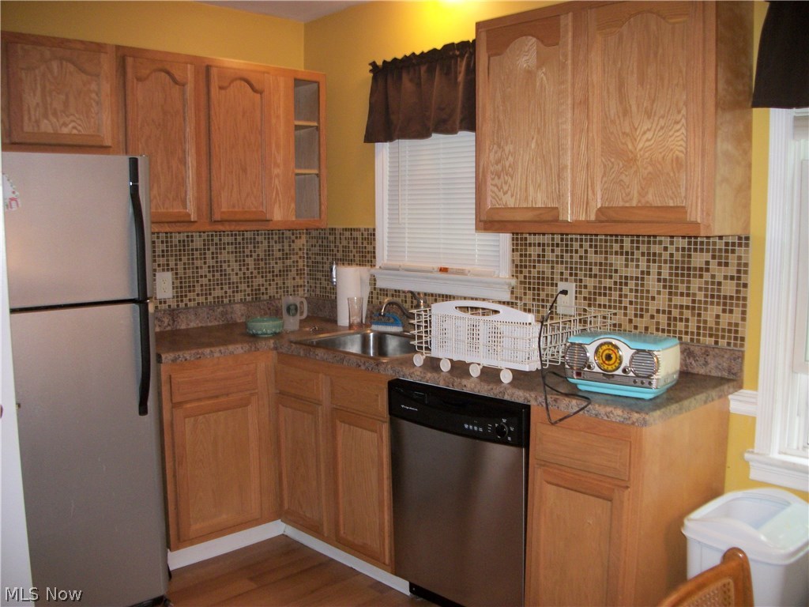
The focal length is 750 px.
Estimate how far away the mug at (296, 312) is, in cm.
343.9
